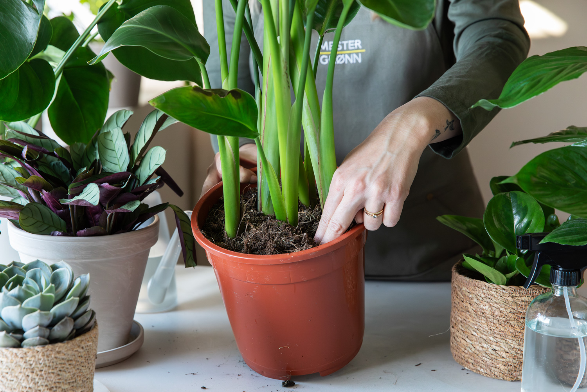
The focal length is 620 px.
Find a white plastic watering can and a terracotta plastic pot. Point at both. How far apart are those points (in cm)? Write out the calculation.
White plastic watering can: at (161, 267), depth: about 82.8 cm
Terracotta plastic pot: at (292, 301), depth: about 60.6 cm
Gap in the image plane: about 17.4 cm
Depth gap = 82.8 - 60.6 = 22.2 cm
Straight-line distance = sqrt(gap in the image plane^2 + depth gap^2) = sqrt(17.4^2 + 22.2^2) = 28.2 cm
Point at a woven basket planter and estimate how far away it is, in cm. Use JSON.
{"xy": [489, 325], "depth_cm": 62.4}
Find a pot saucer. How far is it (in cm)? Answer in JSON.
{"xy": [123, 349], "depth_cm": 68.2}
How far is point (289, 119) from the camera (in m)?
0.62
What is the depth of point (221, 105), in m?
0.54
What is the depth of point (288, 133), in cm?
62.8
